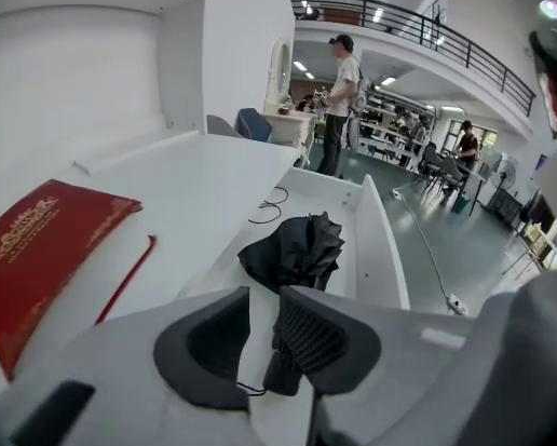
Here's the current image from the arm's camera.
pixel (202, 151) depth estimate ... 382 mm.
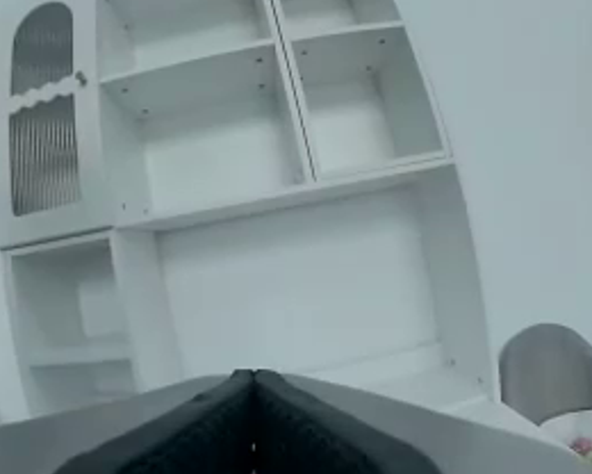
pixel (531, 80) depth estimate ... 951 mm.
